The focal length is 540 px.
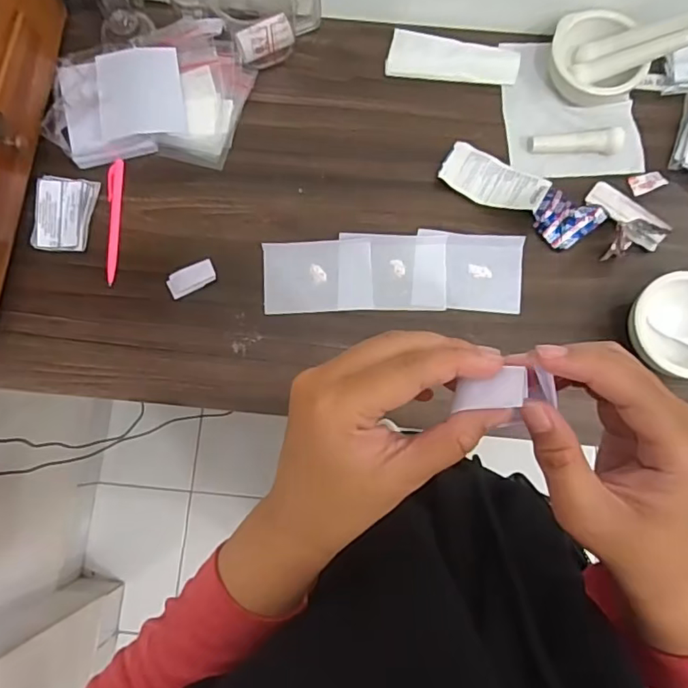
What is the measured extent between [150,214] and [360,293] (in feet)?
0.77

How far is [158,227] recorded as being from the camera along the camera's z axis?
1.849ft

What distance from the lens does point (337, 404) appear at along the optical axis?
0.666 feet

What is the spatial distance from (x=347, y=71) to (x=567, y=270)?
325 millimetres

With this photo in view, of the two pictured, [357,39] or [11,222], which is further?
[357,39]

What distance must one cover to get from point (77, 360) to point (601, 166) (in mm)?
577

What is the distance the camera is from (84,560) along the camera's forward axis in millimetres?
1232

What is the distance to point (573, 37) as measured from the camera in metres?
0.57

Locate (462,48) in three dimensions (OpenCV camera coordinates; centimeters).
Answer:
(13.0, -32.3, 59.3)

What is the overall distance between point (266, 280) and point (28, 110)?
0.902 feet

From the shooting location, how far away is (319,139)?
0.59m

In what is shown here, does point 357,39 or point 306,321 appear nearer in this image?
point 306,321

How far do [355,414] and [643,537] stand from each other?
118mm

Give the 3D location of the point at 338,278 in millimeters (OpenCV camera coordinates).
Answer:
(-5, -67, 555)

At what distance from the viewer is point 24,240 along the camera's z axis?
54.7cm

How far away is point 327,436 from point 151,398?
14.92 inches

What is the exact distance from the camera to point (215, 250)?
0.56 metres

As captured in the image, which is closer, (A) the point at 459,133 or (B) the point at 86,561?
(A) the point at 459,133

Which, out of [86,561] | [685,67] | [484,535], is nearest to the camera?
[484,535]

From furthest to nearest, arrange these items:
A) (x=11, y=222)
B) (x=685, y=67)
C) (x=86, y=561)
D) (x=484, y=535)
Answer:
(x=86, y=561), (x=685, y=67), (x=11, y=222), (x=484, y=535)

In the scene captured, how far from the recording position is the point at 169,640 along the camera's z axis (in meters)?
0.26

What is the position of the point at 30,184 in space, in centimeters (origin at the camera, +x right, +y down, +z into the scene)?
(-31.8, -16.2, 55.1)

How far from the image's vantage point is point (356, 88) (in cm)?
60.2
